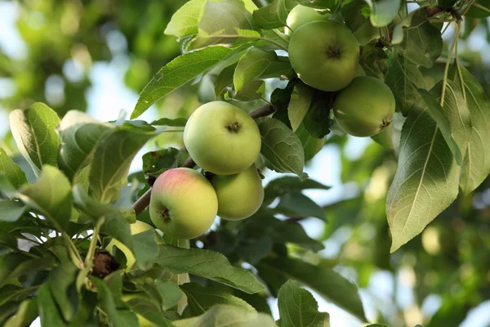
The apple cluster at [220, 186] length?
roughly 4.0 inches

Compute the real length of the leaf at [420, 178].
roughly 4.6 inches

How wide does the hand have to open to take the leaf at [420, 178]?
roughly 1.9 inches

Quick one: depth of the green apple at [222, 138]?
roughly 24.7 inches

Give me the width of the green apple at [222, 138], please.
roughly 2.2 inches

